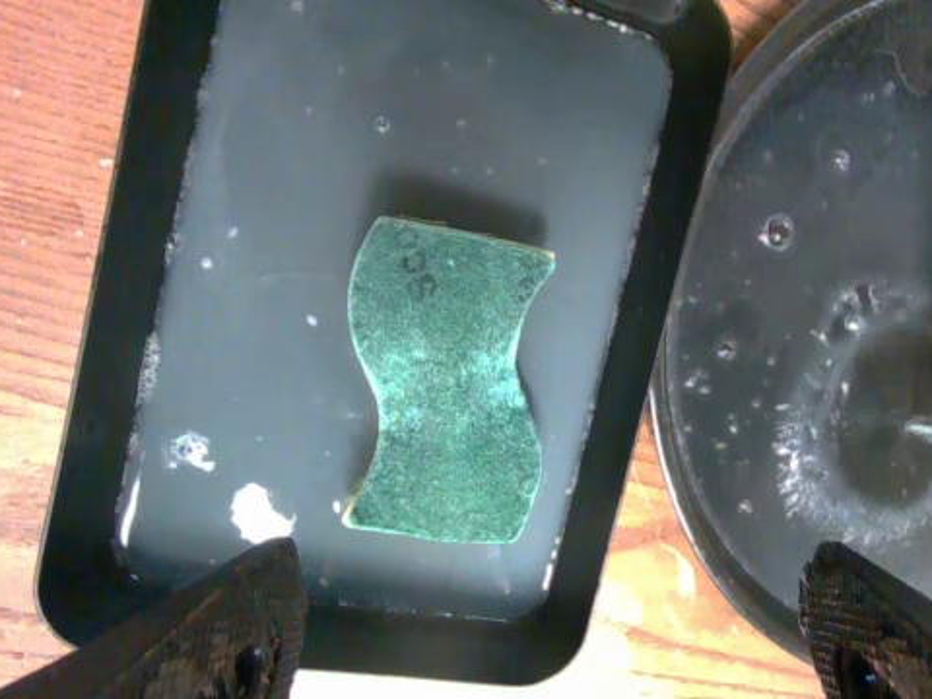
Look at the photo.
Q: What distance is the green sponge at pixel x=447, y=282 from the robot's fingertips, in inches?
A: Roughly 5.8 inches.
